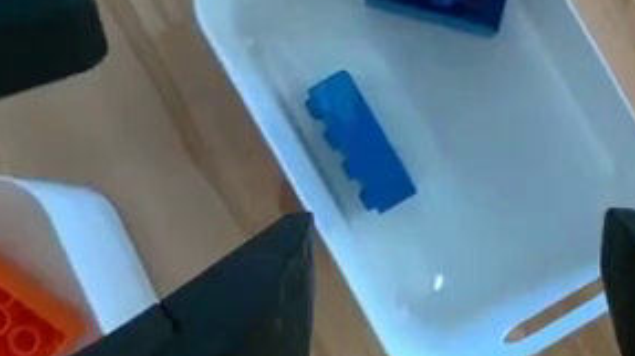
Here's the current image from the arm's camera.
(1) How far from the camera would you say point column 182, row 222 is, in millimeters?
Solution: roughly 361 millimeters
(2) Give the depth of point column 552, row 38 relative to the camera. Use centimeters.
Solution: roughly 33 centimeters
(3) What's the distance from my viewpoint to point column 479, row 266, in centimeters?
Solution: roughly 35 centimeters
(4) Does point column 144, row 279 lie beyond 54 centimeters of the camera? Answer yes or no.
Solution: no
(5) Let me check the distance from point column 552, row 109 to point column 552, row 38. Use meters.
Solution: roughly 0.04 meters
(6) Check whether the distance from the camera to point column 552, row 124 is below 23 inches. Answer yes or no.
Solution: yes
